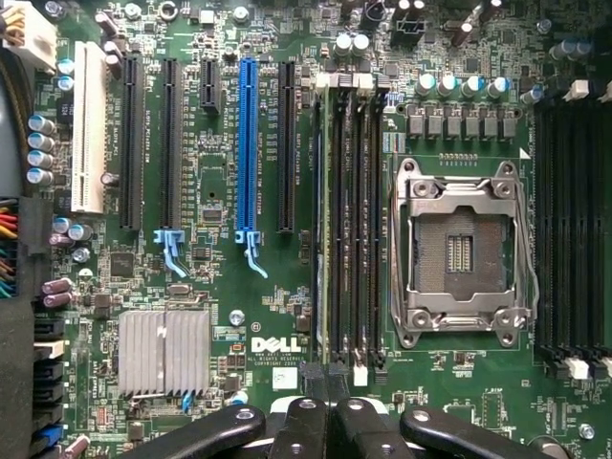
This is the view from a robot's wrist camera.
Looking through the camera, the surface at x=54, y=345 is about 19.1cm away.
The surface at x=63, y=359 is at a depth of 19.8cm.
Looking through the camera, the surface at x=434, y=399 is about 20.6cm away.
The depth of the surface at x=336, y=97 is 20.1cm.
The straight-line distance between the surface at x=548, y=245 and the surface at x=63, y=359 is 27.0cm.
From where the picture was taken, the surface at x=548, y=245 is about 20.6cm away.
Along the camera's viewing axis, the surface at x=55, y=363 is 19.4cm out.
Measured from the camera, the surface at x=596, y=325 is 20.6cm away.
